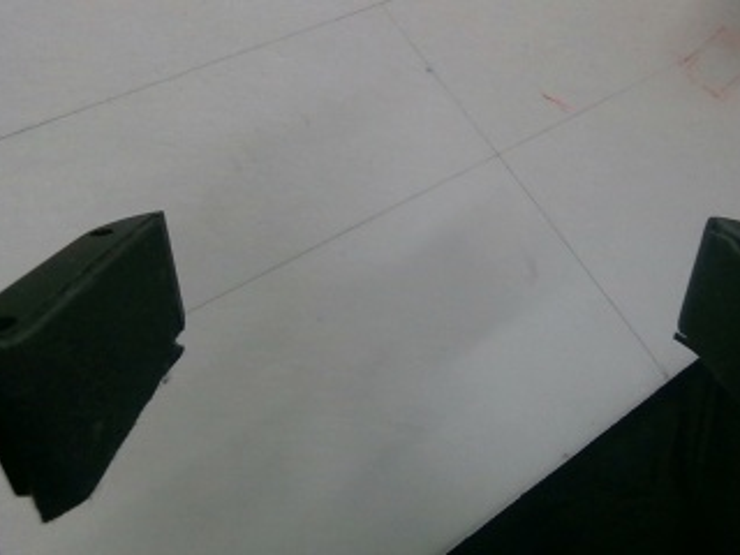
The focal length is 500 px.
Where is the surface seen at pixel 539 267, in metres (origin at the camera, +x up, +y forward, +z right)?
(0.004, 0.187, 0.065)

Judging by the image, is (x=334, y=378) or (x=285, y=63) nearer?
(x=334, y=378)

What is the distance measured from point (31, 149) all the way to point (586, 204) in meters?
0.21

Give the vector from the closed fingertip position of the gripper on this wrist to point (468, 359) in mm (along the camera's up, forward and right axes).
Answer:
(-33, 65, 23)

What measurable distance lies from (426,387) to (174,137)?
0.13 meters

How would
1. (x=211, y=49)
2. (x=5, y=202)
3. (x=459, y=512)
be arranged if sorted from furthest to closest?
(x=211, y=49), (x=5, y=202), (x=459, y=512)

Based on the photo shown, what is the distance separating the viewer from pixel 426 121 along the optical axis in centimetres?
20.8

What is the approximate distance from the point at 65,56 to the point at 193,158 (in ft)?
0.23

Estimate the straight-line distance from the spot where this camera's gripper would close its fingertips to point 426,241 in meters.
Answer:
0.08

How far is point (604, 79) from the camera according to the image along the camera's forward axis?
22.4 centimetres

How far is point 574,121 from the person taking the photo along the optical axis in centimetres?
21.4

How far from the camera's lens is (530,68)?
0.732 ft

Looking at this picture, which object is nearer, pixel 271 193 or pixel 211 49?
pixel 271 193

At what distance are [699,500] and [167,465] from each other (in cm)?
17.0

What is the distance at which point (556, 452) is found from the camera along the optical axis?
6.43 inches

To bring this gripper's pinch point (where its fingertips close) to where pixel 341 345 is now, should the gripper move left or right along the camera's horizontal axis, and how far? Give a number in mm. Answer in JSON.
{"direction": "left", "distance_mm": 21}

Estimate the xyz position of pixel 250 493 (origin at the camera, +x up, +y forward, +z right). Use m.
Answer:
(-0.065, 0.152, -0.035)

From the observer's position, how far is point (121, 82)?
20.3cm

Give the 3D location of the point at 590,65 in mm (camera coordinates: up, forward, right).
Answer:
(99, 227, 103)

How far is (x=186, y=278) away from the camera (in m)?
0.17

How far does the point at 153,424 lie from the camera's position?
15.7 centimetres

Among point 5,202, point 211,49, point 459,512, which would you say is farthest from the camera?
point 211,49

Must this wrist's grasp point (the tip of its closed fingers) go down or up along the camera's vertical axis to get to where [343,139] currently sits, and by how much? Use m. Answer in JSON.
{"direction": "up", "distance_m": 0.050}

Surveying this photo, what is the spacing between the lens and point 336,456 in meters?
0.16

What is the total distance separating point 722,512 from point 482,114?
6.73 inches

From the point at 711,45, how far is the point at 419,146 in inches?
6.55
